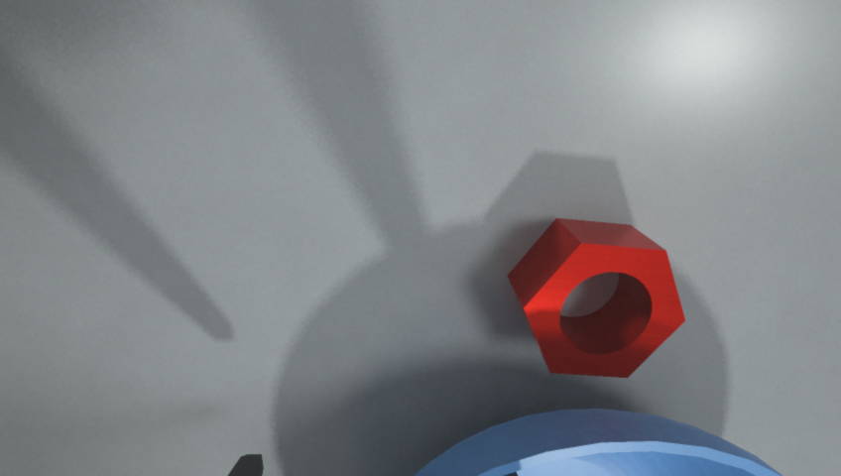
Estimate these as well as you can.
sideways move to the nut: 2.8 inches to the right
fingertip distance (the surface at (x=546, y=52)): 4.6 inches
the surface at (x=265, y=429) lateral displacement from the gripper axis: 1.5 inches to the left
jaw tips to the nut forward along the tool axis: 0.8 inches
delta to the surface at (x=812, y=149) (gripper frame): 4.8 inches to the right, 3.1 inches up, 1.3 inches forward
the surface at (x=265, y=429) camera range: 6.4 inches
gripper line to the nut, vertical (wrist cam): 1.2 inches up
